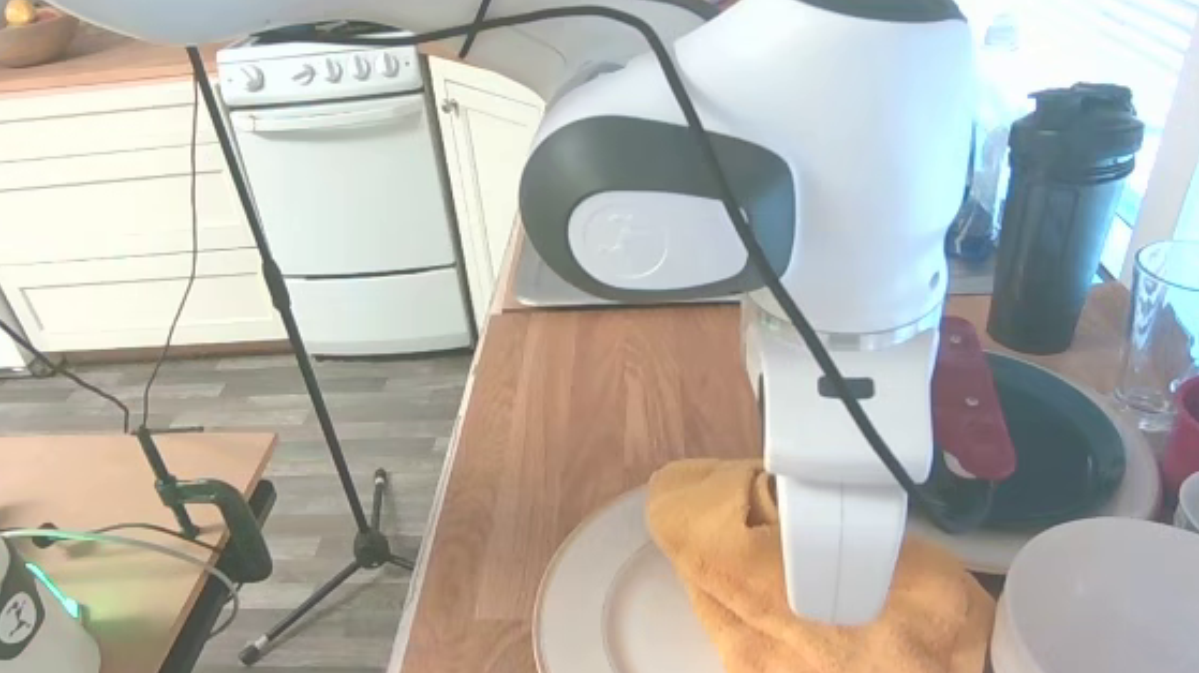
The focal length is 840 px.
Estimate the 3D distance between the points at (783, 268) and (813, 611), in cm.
15.3
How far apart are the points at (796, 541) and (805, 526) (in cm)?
0.8
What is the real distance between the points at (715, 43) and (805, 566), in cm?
21.5
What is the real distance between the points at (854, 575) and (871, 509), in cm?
3.2
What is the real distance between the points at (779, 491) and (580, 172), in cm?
15.7
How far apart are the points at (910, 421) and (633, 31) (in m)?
0.20
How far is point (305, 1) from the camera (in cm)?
36.5
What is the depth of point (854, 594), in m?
0.35
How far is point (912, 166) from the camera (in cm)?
30.0
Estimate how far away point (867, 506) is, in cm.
33.6
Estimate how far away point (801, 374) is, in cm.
35.0
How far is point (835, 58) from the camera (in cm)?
28.6
